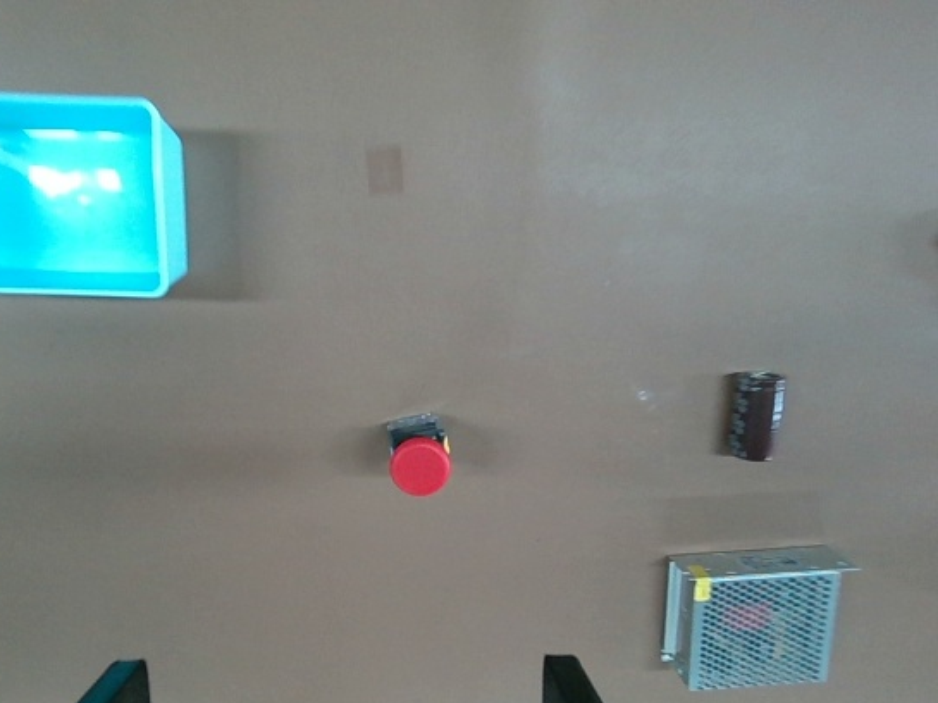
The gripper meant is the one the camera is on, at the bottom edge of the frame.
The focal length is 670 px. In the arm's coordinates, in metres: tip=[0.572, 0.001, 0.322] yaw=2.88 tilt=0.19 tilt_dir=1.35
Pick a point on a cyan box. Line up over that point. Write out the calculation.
Cyan box: at (38, 192)
Going straight down, the gripper lands at: (373, 380)
Gap right in the picture ≈ -0.219 m
Gap up in the picture ≈ 0.135 m
Picture right, in the arm's axes = (cos(yaw), sin(yaw)) = (cos(2.88), sin(2.88)) = (-0.966, 0.259)
Picture up, in the arm's axes = (-sin(yaw), cos(yaw)) = (-0.259, -0.966)
Move = gap right × picture right + gap up × picture up = -0.219 × (-0.966, 0.259) + 0.135 × (-0.259, -0.966) = (0.177, -0.187) m
New position = tip + move = (0.572, 0.001) + (0.177, -0.187) = (0.749, -0.186) m
Distance to move = √(0.177² + (-0.187)²) = 0.257 m
Lined up to begin with (within 0.02 m)? 0.257 ≥ 0.02, so no
